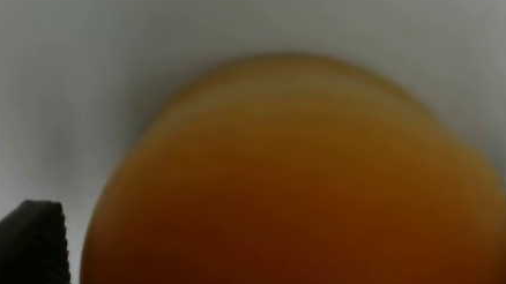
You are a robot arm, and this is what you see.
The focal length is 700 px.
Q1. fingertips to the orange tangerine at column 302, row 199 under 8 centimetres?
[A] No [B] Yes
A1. B

